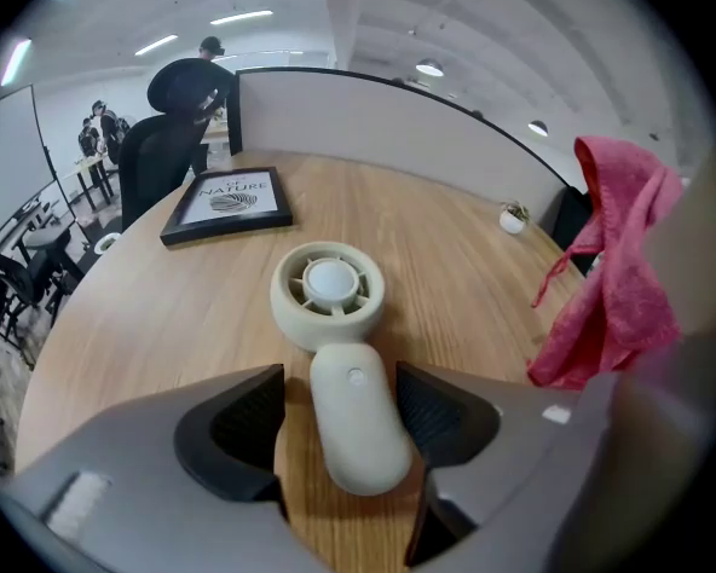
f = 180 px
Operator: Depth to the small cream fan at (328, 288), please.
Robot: Depth: 0.099 meters.
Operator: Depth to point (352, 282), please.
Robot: Depth: 0.102 meters.
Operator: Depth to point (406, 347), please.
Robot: Depth: 0.138 meters.
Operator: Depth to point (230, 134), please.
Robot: Depth: 0.385 meters.
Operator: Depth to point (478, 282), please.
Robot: Depth: 0.215 meters.
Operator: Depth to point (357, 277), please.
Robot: Depth: 0.104 meters.
